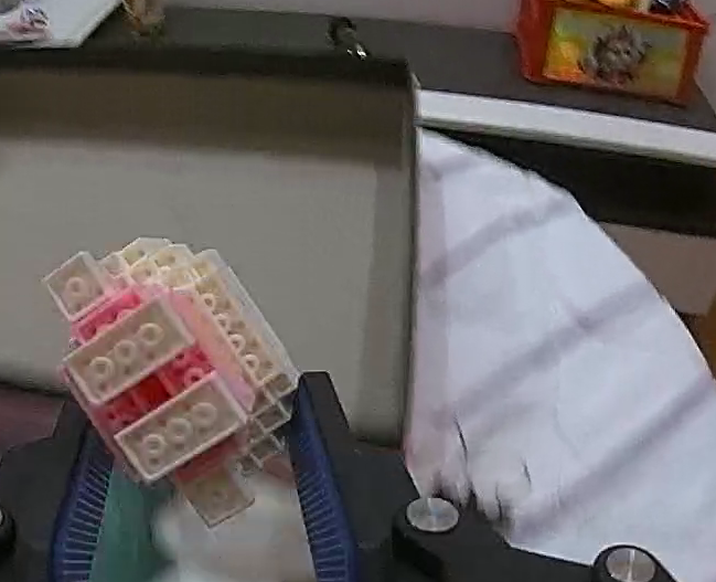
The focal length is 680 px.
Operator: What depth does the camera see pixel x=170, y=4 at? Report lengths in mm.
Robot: About 1283 mm.
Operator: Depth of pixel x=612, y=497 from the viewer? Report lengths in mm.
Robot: About 239 mm.
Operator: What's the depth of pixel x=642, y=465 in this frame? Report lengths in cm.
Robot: About 24.9 cm.
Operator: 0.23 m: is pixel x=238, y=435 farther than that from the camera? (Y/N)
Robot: N.
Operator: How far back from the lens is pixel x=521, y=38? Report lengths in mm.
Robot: About 1193 mm.
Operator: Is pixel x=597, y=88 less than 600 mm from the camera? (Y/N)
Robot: N.
